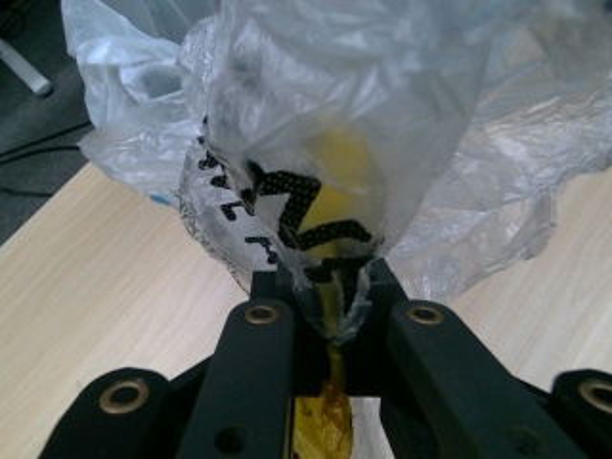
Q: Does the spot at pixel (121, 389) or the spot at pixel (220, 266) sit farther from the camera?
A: The spot at pixel (220, 266)
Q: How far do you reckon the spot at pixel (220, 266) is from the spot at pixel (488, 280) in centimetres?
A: 26.4 cm
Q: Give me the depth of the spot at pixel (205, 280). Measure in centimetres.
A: 43.5 cm
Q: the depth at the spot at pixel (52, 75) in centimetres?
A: 160.6 cm
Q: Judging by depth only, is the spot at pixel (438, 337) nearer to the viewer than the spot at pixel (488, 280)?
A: Yes
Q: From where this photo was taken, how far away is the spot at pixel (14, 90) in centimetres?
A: 160.4 cm
